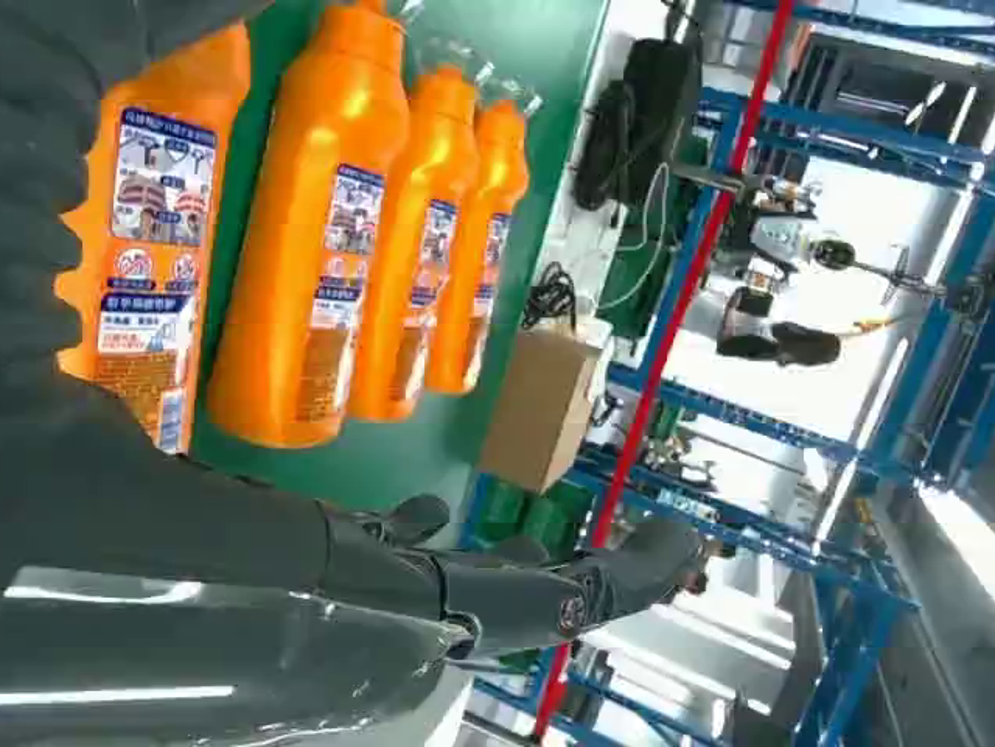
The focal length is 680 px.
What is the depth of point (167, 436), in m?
0.314
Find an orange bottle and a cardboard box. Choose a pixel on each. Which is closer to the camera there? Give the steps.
Orange bottle: pixel (277, 388), depth ≈ 40.4 cm
Cardboard box: pixel (543, 405), depth ≈ 103.1 cm
Compare the depths: 40.4 < 103.1
Closer: orange bottle
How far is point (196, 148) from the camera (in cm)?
28.7
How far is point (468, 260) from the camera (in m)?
0.619
